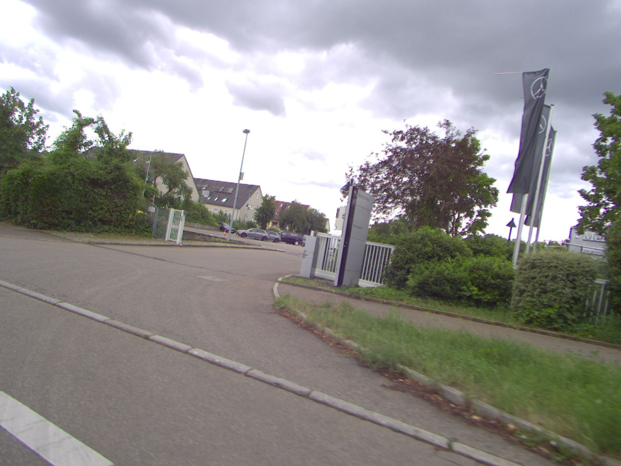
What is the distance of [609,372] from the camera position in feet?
16.6

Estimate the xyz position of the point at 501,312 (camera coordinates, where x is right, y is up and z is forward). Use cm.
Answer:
(503, -203, 1033)

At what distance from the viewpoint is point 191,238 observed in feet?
80.0

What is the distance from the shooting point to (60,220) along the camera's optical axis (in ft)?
64.7

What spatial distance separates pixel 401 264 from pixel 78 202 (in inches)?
698

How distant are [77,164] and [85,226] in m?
3.24

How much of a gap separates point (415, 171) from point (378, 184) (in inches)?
57.1

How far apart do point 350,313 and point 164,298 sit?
3709 millimetres

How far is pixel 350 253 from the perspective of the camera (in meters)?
12.2

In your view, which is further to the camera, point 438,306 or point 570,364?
point 438,306

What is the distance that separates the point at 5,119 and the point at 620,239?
87.7 feet

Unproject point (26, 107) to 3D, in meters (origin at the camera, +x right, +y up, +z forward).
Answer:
(-16.09, 6.82, 21.05)

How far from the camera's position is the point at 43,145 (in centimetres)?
2215

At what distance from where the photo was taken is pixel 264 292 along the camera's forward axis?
9.93 m

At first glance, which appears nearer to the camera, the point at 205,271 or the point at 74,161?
the point at 205,271

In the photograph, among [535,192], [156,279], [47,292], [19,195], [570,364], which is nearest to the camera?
[570,364]

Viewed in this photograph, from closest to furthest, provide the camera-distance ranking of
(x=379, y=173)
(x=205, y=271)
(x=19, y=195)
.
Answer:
1. (x=205, y=271)
2. (x=379, y=173)
3. (x=19, y=195)

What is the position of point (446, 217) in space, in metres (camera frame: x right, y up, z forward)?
(4.77, 0.52, 13.81)

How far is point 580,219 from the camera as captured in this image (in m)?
17.4

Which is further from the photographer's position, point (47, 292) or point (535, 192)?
point (535, 192)

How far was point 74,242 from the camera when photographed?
57.0 feet

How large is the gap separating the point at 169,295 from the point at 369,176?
904 centimetres

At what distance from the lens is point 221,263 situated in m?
16.7
